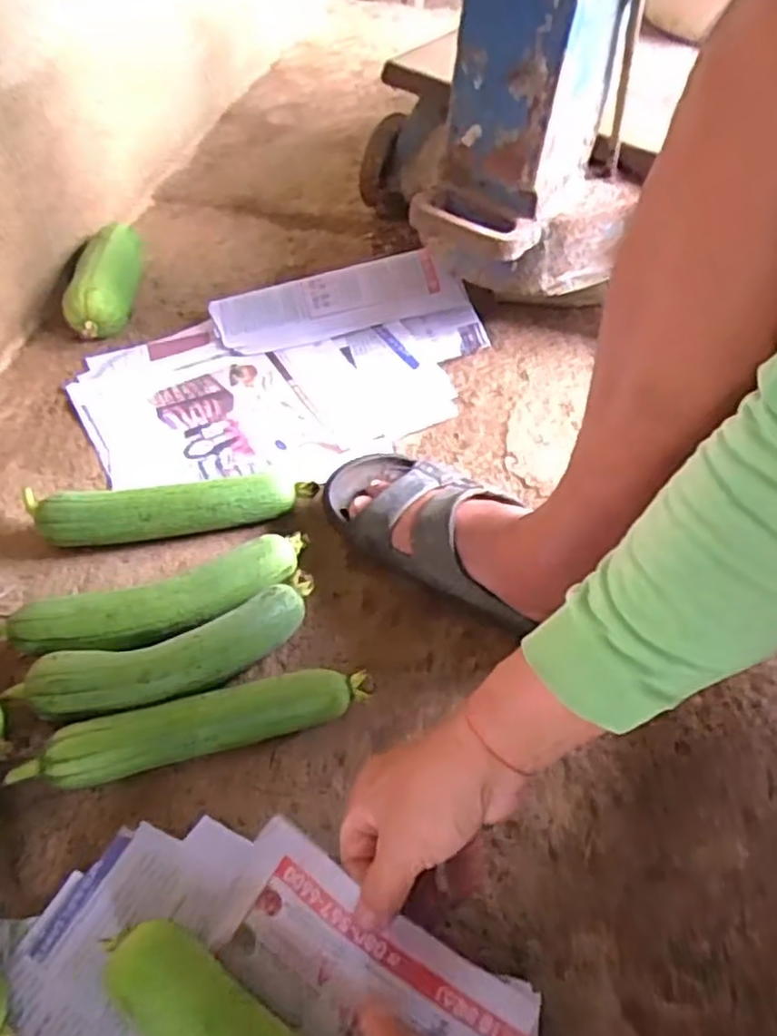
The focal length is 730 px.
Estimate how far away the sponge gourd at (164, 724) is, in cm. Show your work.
Edge pixels: (6, 774), (366, 684)
Physical size ≈ 27.1 cm
Size in the image = √((366 − 6)² + (774 − 684)²) = 371 px
Depth = focal length × physical size / size in the image = 730 × 27.1 / 371 = 53.3 cm
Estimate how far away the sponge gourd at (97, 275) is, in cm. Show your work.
Edge pixels: (120, 223), (86, 340)
Physical size ≈ 14.2 cm
Size in the image = √((120 − 86)² + (340 − 223)²) = 122 px
Depth = focal length × physical size / size in the image = 730 × 14.2 / 122 = 85.0 cm
